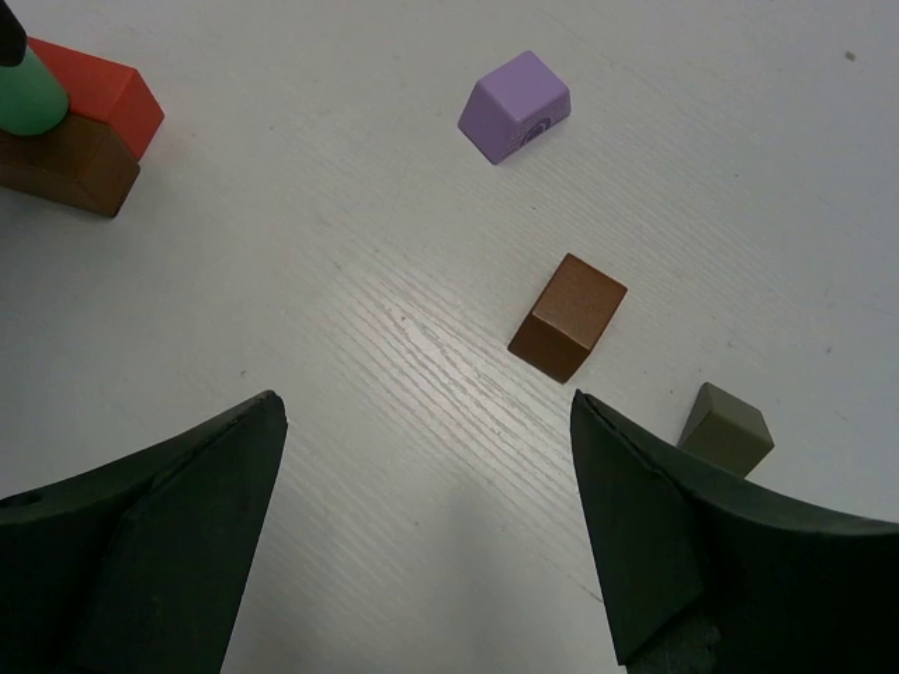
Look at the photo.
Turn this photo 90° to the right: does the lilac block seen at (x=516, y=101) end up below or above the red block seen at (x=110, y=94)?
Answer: below
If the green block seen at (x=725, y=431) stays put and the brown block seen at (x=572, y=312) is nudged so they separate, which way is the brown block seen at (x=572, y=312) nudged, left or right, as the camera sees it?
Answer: left
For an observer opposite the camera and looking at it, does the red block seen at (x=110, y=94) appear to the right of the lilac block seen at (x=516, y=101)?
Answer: yes
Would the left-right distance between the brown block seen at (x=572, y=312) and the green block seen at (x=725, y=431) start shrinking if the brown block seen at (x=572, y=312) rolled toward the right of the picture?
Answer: yes
